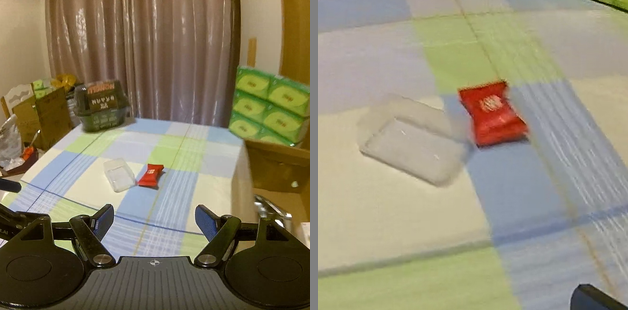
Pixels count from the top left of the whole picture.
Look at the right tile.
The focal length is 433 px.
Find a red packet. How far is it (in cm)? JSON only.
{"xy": [494, 111], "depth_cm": 38.2}
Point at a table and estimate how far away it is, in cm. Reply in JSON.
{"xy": [382, 278], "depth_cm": 29.1}
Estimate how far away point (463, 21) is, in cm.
53.5
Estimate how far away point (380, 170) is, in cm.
35.8
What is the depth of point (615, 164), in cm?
36.8
